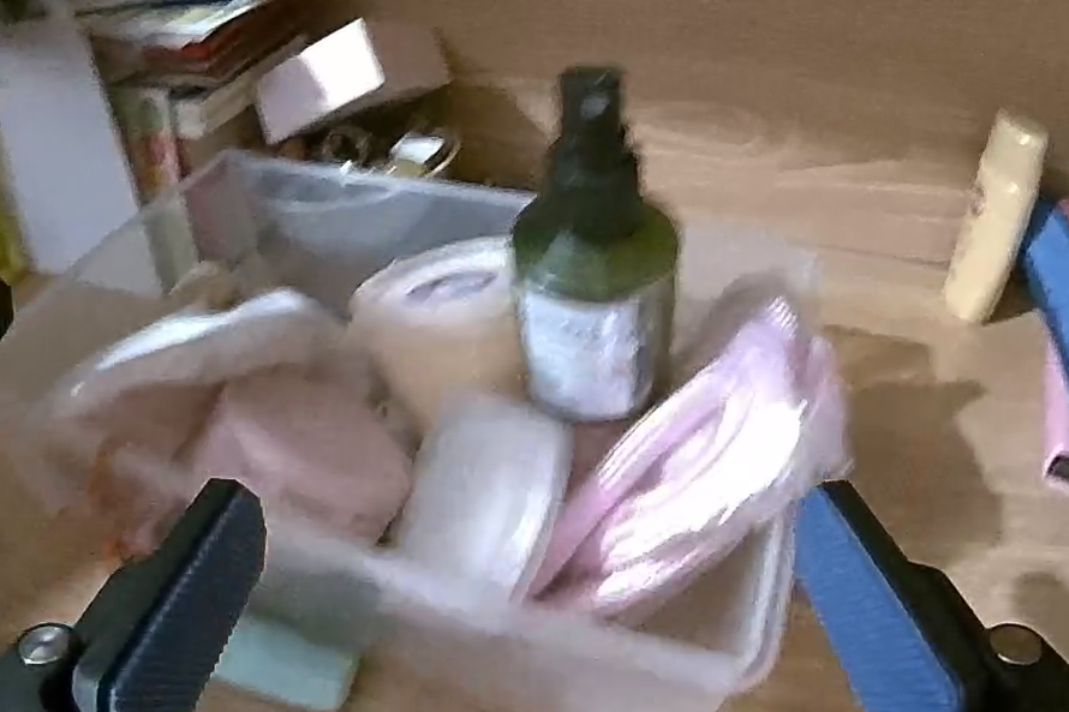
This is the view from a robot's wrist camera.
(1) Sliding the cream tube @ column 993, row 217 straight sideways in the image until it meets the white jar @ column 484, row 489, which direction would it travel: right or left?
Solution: left
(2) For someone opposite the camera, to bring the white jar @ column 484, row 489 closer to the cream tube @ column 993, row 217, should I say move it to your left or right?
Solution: left
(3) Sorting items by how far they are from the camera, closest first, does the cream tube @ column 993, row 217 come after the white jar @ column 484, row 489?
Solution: yes
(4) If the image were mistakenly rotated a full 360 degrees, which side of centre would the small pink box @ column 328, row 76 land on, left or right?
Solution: left
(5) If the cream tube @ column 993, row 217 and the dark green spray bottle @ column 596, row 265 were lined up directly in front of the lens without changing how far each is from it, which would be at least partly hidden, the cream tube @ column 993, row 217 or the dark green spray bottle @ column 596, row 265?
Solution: the cream tube
